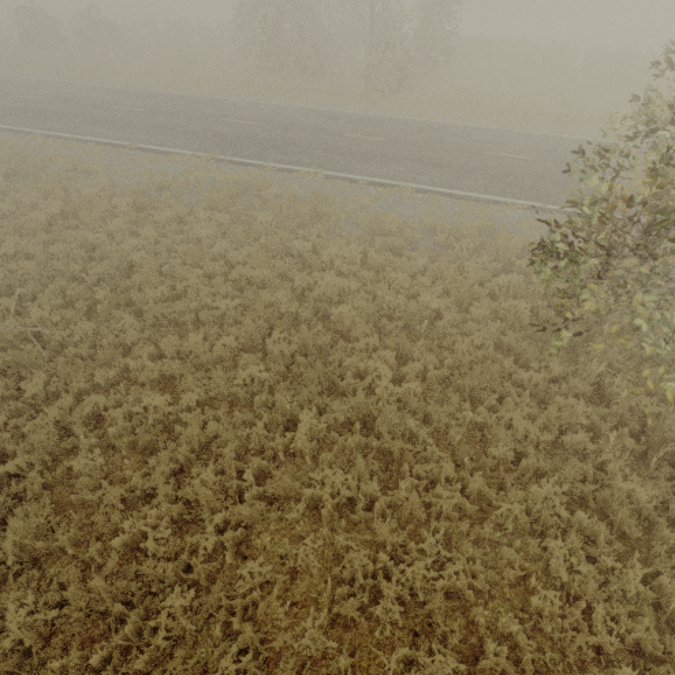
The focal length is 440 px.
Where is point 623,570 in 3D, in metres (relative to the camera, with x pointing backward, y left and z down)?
(-5.49, -3.68, 2.98)

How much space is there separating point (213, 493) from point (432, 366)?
4.49m

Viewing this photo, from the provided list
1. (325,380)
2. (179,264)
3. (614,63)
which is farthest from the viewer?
(614,63)

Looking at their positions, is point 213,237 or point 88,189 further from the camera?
point 88,189

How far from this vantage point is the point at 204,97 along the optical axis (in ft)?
74.4

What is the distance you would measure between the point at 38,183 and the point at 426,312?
1371 cm

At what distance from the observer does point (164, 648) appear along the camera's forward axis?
570 cm

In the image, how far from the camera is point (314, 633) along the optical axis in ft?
17.7

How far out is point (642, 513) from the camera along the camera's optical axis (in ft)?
20.6

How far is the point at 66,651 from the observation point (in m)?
5.75

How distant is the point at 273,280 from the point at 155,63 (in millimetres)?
26249

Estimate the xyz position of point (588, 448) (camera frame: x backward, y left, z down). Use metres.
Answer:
(-7.28, -4.31, 1.90)

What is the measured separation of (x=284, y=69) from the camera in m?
27.3

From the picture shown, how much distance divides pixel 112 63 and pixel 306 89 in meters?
13.9

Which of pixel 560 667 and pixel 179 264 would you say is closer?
pixel 560 667

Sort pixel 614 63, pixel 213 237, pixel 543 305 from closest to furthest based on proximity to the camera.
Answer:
1. pixel 543 305
2. pixel 213 237
3. pixel 614 63

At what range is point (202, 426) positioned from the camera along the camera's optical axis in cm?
807

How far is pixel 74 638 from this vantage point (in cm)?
584

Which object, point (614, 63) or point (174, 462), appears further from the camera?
point (614, 63)

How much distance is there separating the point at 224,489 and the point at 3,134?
20601 millimetres

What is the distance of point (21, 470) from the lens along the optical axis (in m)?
7.61

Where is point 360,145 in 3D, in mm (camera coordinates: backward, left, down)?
(-16991, -944, -7637)
